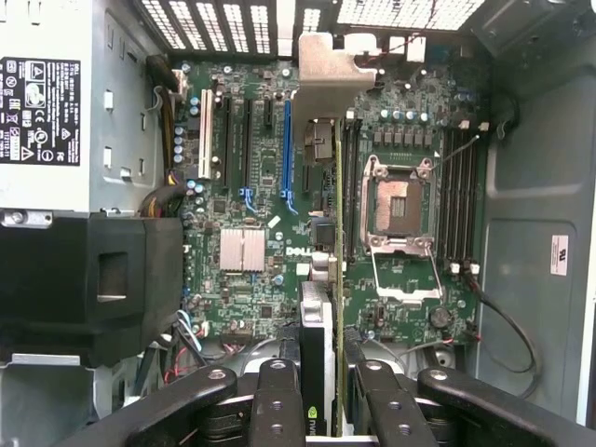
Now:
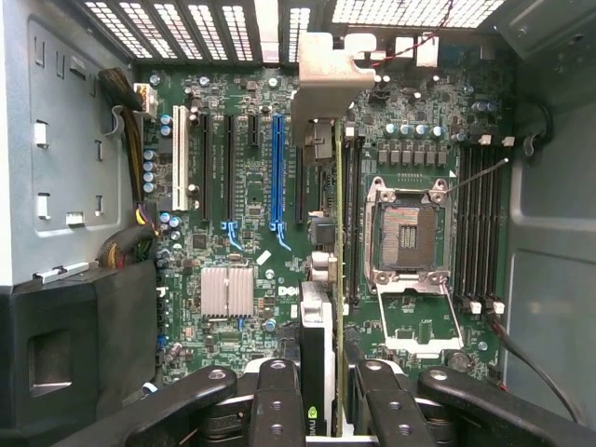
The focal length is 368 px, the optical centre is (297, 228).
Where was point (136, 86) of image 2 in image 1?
[172, 71]
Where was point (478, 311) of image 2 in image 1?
[457, 270]
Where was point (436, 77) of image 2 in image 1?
[423, 71]
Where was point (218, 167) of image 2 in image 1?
[237, 143]
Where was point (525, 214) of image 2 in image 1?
[498, 189]
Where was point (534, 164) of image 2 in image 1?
[506, 146]
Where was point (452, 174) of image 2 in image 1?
[436, 154]
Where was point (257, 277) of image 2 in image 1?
[268, 239]
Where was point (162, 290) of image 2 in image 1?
[186, 247]
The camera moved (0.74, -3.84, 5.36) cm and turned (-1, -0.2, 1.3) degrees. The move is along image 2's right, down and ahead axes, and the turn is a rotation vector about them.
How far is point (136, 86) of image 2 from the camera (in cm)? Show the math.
In image 1: (172, 71)
Lens distortion: small
Corrected for the turn = (172, 71) rotated by (1, 0.2, -1.3) degrees = (169, 66)
Disparity in x = 169 - 136 = 33 px
Pixels from centre = 169 - 297 = -128 px
Depth = (focal length * move right - pixels from centre * move ahead) / disparity = (368 * 0.74 - (-128) * 5.36) / 33 = (272.32 - (-686.08)) / 33 = 958.4 / 33 = 29.0 cm
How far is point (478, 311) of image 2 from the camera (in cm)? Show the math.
In image 1: (457, 270)
Lens distortion: small
Corrected for the turn = (457, 270) rotated by (1, 0.2, -1.3) degrees = (459, 260)
Disparity in y = 260 - 311 = -51 px
Pixels from centre = 260 - 228 = 32 px
Depth = (focal length * move down - pixels from centre * move ahead) / disparity = (368 * (-3.84) - 32 * 5.36) / (-51) = (-1413.12 - 171.52) / (-51) = -1584.64 / (-51) = 31.1 cm
